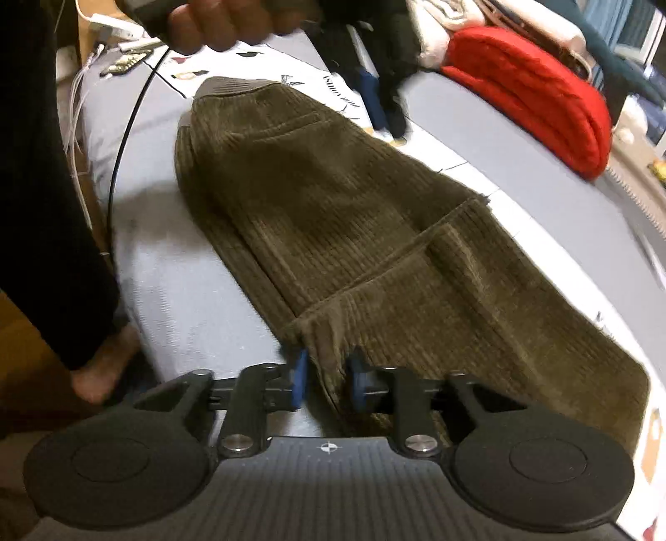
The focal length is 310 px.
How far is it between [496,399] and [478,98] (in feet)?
3.139

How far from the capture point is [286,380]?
9.5cm

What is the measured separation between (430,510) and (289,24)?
0.706 ft

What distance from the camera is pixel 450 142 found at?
1.544 ft

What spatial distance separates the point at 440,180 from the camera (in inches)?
10.93

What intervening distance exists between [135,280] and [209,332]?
0.080 m

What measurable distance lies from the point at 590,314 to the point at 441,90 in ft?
2.151

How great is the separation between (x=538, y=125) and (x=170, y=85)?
0.891 metres

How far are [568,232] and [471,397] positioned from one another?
0.497m

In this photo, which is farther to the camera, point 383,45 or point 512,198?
point 512,198

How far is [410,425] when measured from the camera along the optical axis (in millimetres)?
64

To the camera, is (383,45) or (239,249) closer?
(383,45)

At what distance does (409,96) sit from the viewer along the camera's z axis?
57.6 centimetres

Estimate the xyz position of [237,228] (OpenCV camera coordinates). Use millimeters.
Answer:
(-77, -42, 243)

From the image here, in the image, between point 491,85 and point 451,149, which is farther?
point 491,85

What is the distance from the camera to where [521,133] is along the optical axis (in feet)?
2.138

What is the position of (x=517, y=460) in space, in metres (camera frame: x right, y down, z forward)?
(0.037, 0.036, 0.046)

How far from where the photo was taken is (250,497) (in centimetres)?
4.2

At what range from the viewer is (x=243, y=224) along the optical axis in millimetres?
243

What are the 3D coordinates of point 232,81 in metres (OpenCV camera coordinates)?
(-0.132, -0.262, 0.336)

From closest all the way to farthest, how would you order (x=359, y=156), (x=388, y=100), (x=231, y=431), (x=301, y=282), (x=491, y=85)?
(x=231, y=431), (x=388, y=100), (x=301, y=282), (x=359, y=156), (x=491, y=85)

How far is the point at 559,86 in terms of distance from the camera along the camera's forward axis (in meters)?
0.511

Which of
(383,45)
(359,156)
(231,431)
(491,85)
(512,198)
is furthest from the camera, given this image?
(491,85)
